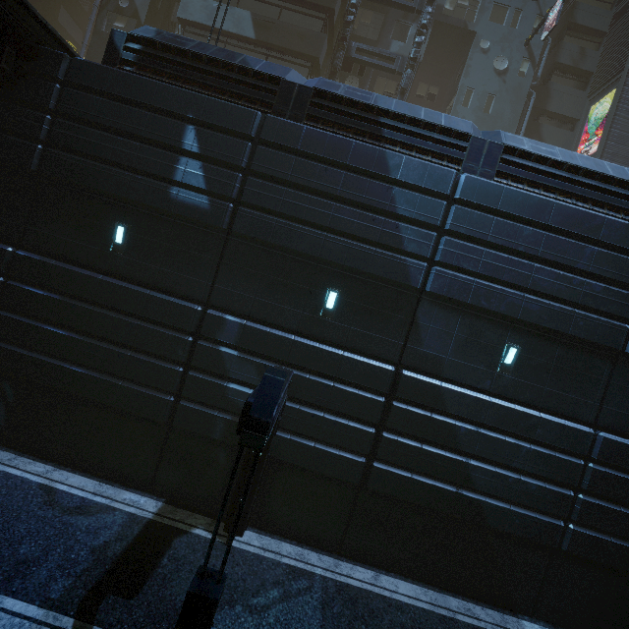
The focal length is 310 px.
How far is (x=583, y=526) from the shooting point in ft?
30.3

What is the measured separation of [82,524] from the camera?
7871 mm

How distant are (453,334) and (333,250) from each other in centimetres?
434

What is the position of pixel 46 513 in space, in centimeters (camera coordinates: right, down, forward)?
(-670, 498, 786)

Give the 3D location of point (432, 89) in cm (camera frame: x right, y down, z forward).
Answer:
(980, -1859, 2603)

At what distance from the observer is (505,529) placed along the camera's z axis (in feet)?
29.9

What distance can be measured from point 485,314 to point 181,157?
10055mm

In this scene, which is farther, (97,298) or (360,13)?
(360,13)

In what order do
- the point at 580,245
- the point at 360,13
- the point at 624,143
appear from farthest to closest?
the point at 360,13
the point at 624,143
the point at 580,245

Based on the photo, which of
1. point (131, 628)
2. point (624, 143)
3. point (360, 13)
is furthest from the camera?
point (360, 13)

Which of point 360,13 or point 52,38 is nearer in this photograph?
point 52,38

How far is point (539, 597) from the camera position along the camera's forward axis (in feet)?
30.7

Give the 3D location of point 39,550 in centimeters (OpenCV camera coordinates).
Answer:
(-604, 520, 691)

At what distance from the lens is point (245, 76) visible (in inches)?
385

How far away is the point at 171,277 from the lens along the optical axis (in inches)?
373

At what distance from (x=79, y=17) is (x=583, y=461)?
48.7 m

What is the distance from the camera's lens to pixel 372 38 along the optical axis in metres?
21.7

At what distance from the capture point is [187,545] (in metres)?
8.19

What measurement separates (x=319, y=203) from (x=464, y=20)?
910 inches

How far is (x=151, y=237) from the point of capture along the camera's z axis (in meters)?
9.49

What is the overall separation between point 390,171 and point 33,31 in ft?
36.3

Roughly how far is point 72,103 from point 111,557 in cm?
1226
